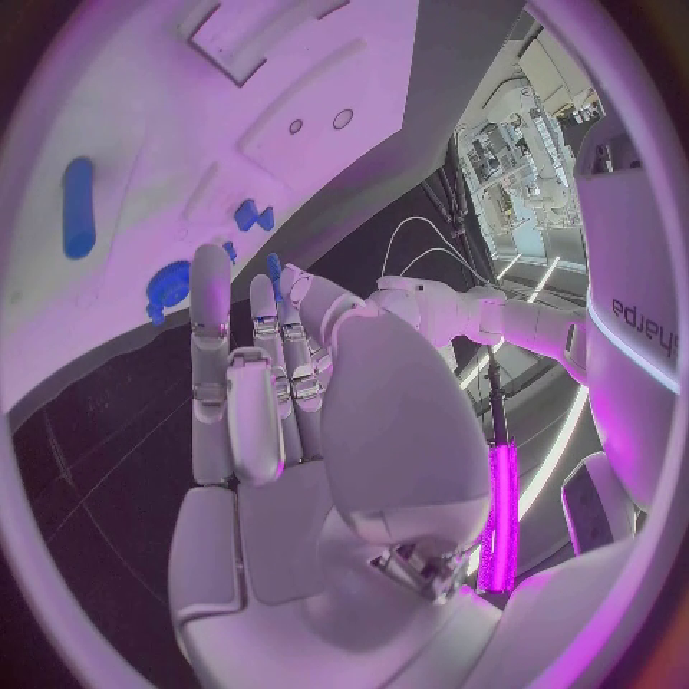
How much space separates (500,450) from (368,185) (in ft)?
2.289

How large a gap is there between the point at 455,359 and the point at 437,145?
112.3 cm

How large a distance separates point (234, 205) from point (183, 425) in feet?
2.481

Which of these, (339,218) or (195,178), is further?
(339,218)

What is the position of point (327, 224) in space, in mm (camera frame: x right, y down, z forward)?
(-23, -223, 421)

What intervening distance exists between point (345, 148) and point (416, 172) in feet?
1.173

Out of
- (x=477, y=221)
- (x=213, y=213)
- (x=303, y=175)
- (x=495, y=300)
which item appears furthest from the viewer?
(x=477, y=221)

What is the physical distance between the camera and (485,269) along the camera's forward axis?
1224 millimetres

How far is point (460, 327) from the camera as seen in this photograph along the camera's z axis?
352 millimetres

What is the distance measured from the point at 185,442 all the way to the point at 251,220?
2.516 feet

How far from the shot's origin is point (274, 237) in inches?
11.83

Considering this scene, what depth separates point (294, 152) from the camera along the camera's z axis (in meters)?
0.146

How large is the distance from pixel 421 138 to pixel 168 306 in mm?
435

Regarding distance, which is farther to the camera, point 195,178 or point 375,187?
point 375,187

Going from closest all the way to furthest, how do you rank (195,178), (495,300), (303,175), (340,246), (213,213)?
(195,178) → (213,213) → (303,175) → (495,300) → (340,246)

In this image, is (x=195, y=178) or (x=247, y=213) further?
(x=247, y=213)

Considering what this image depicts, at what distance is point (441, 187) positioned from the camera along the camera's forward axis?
586mm

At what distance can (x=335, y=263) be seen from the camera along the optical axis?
69.4 centimetres

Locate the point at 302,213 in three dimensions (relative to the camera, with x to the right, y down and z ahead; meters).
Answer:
(-0.058, -0.169, 0.284)

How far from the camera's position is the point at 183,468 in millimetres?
537

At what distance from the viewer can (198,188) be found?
11.0 centimetres

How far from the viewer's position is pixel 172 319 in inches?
10.09

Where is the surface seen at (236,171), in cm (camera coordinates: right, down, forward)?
(-8.4, -11.4, 12.3)
